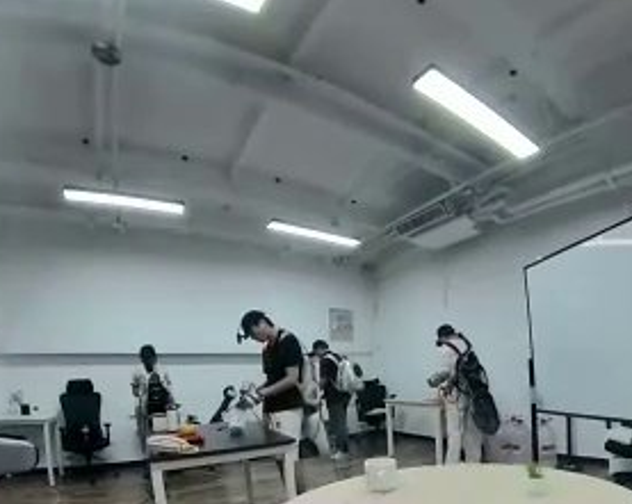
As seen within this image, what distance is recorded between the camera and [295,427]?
2.33 metres

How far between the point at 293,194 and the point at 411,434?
3964mm

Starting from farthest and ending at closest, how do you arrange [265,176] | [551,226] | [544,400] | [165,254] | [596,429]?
[165,254] > [265,176] > [551,226] > [596,429] > [544,400]

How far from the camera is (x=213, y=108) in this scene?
3410 millimetres

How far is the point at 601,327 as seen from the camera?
45.31 inches

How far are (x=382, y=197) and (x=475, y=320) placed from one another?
207.6 cm

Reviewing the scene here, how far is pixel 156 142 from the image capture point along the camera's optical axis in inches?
149.36

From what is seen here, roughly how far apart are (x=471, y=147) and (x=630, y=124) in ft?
5.62

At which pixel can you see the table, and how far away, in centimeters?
(491, 493), 68.9 centimeters

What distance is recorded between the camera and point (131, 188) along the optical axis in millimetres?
3896

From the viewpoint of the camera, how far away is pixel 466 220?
381.7 centimetres

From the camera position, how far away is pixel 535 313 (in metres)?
1.66

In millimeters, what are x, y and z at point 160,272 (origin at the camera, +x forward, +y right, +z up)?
(4959, -2154, -208)

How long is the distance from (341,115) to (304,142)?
68.8 centimetres

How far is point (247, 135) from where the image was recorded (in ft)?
12.19

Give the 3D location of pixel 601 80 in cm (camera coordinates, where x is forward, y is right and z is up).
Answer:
(246.7, 239.4, 179.9)

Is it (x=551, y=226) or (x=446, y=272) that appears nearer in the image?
(x=551, y=226)

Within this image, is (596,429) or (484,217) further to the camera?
(484,217)
